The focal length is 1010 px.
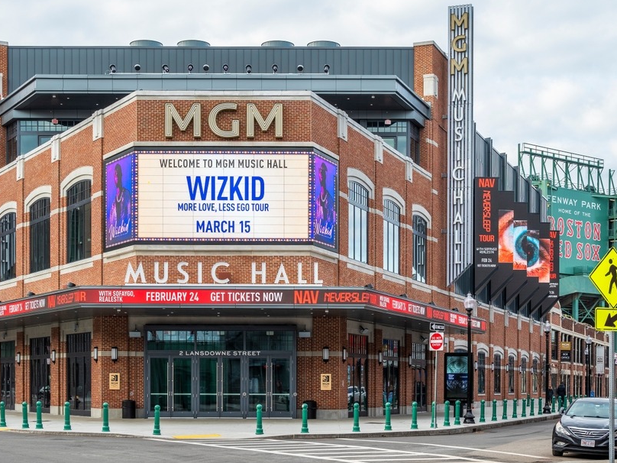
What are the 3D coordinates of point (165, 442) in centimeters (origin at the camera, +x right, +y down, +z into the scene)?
(-390, 575, 2738)

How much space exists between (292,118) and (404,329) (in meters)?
13.3

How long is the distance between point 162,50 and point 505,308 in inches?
1132

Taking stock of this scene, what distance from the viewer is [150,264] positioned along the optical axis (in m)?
36.9

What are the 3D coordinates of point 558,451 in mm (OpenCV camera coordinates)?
(6222, 5462, 24992)

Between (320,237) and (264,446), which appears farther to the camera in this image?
(320,237)

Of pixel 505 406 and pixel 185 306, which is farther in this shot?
pixel 505 406

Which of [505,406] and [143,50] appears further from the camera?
[143,50]

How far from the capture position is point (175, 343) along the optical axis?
37997 mm

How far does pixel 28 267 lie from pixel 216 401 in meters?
13.7

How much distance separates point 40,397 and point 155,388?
889 cm

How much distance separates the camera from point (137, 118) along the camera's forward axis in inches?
1467

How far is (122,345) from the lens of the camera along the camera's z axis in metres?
37.9

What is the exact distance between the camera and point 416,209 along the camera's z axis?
48.6m

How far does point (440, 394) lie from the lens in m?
52.0

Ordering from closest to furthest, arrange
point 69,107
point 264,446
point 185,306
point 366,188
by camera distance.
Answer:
point 264,446, point 185,306, point 366,188, point 69,107

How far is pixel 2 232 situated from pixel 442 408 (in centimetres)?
2341

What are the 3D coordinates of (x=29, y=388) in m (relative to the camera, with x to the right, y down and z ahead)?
(-12.58, 7.07, 45.31)

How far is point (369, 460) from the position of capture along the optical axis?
23.0 m

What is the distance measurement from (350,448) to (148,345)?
45.7 ft

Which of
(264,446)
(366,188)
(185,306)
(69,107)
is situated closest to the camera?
(264,446)

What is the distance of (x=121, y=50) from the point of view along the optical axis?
53885 mm

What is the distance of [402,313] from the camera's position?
125 feet
